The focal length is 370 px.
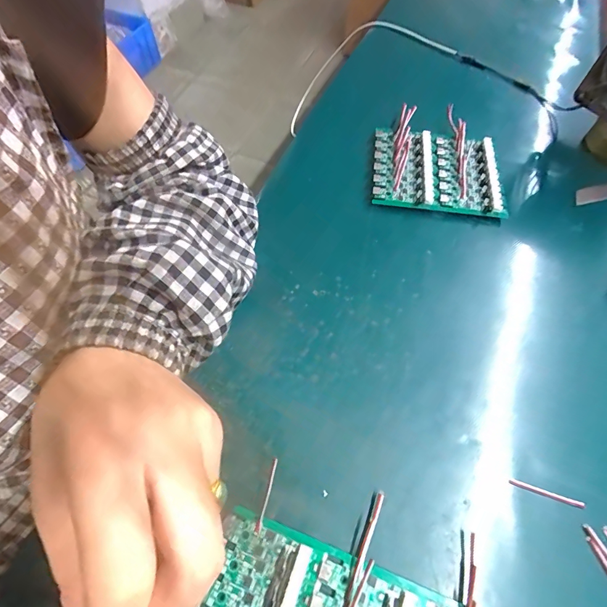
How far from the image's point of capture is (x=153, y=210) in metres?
0.26

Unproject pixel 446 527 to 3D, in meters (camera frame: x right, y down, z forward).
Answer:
(0.090, 0.140, 0.232)

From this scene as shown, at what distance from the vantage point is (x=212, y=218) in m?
0.27

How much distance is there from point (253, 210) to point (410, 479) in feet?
0.77

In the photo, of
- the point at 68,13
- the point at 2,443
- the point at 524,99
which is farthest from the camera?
the point at 524,99

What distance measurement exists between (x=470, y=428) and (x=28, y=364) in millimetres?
274

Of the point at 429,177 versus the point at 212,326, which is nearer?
the point at 212,326

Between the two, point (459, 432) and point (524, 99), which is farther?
point (524, 99)

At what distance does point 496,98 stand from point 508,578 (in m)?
0.50

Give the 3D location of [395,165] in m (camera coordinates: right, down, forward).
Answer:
(0.091, -0.135, 0.365)

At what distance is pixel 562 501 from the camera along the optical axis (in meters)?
0.24

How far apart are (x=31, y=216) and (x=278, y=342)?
172mm

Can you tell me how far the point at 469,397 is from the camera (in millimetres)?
270

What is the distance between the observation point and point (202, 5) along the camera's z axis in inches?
69.47

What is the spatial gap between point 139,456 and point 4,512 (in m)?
0.20

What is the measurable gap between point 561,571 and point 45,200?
35.7 centimetres

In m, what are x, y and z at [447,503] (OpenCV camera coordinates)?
(0.092, 0.128, 0.238)

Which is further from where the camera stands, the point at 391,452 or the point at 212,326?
the point at 391,452

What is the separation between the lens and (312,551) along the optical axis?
0.724 feet

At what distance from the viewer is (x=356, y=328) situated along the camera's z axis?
29.9 cm

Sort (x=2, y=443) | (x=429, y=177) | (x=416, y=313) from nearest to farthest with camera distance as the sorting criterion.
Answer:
(x=2, y=443)
(x=416, y=313)
(x=429, y=177)

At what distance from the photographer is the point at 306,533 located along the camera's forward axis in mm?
228

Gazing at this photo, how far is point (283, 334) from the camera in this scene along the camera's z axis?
29.2 cm
